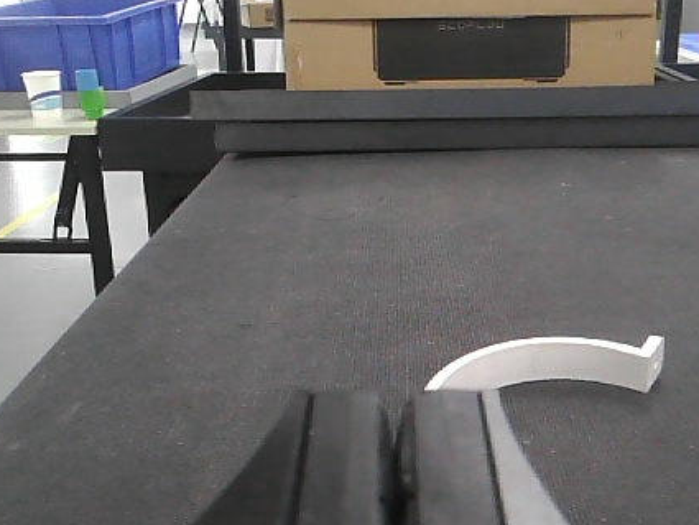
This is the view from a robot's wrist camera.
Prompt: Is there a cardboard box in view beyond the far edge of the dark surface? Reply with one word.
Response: Yes

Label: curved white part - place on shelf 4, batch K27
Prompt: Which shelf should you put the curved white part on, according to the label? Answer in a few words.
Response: Shelf 4

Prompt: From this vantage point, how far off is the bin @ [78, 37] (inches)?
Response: 66.5

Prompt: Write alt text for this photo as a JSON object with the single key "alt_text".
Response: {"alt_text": "A gripper above a dark textured surface with a curved white piece on it, and a cardboard box and a blue bin in the background"}

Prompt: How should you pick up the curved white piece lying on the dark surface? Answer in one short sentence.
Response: Grip it gently across its narrow width near the middle of the curve, so it doesn't tip or slip.

